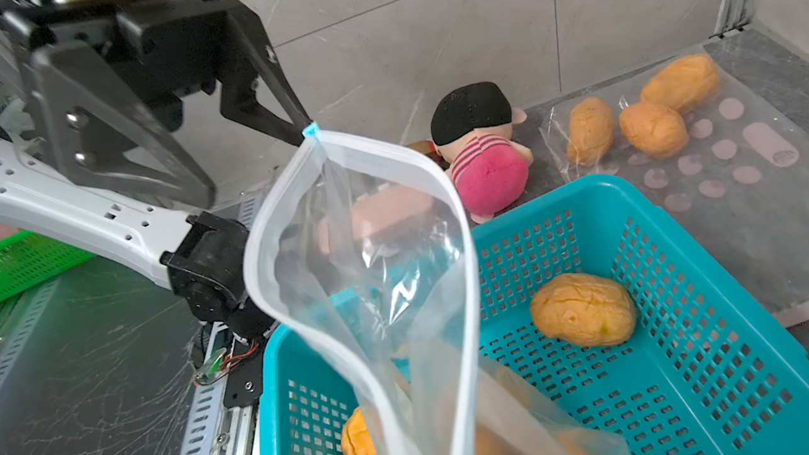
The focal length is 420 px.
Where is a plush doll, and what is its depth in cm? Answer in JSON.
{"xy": [475, 117], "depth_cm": 55.2}
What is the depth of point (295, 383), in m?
0.366
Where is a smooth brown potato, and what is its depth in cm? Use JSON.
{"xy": [652, 124], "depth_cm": 49.1}
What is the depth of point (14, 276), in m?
0.690
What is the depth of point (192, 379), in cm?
50.4
